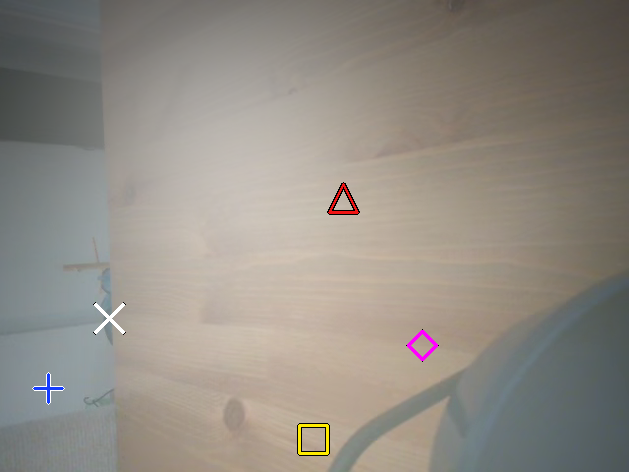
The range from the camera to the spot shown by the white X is 204.1 cm.
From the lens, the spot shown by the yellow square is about 34.1 cm away.
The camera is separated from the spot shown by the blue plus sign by 196.8 cm.
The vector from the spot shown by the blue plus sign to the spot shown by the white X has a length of 28.6 cm.
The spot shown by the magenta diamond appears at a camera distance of 28.3 cm.
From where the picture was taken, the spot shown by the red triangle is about 32.0 cm away.
